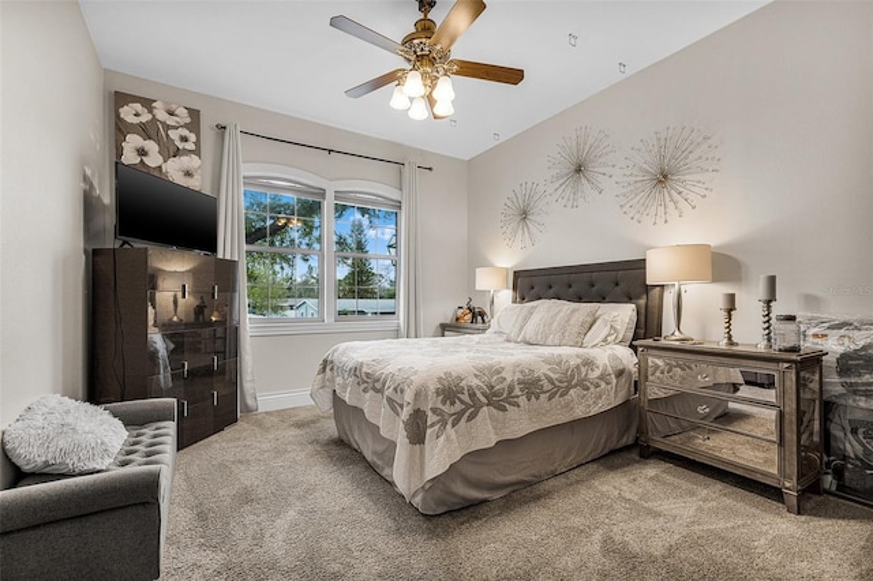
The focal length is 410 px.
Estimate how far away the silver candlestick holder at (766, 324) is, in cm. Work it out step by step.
Endpoints: (766, 300), (765, 349)
Physical size ≈ 28.7 cm
Size in pixels = √((766 - 765)² + (349 - 300)²) = 49 px
Depth = focal length · physical size / size in pixels = 410 · 28.7 / 49 = 240.1 cm
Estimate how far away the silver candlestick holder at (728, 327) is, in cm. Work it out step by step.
Endpoints: (729, 308), (729, 346)
Physical size ≈ 23.6 cm
Size in pixels = 346 - 308 = 38 px
Depth = focal length · physical size / size in pixels = 410 · 23.6 / 38 = 254.6 cm
